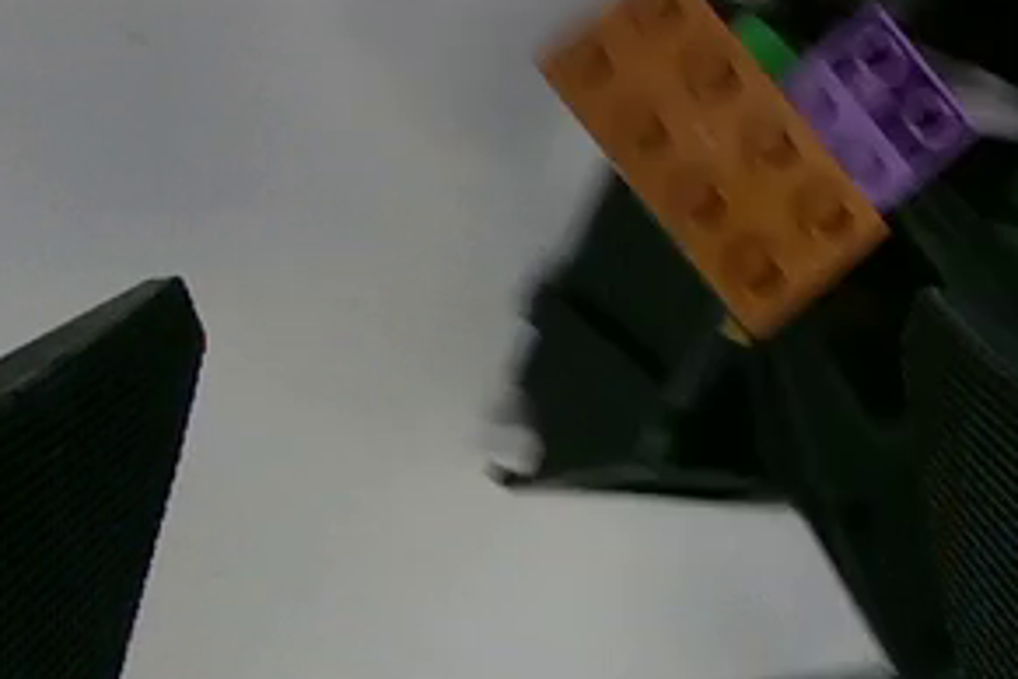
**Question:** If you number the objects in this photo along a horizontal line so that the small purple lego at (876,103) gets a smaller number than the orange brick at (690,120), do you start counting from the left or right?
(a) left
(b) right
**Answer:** (b) right

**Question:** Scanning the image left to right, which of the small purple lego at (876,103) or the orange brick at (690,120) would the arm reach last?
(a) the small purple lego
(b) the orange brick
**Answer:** (a) the small purple lego

